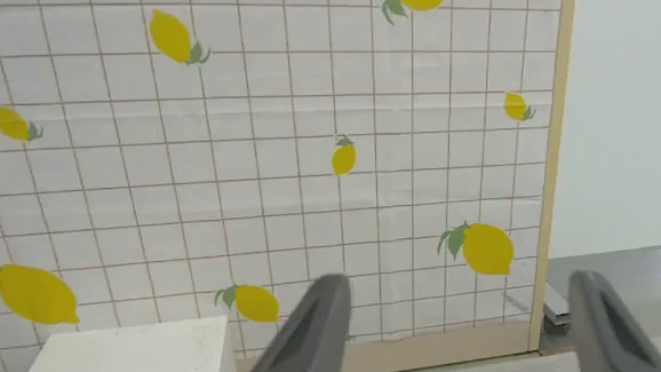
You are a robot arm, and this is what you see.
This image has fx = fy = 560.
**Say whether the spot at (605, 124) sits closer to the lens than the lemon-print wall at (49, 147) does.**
No

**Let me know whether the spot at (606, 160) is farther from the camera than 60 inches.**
No

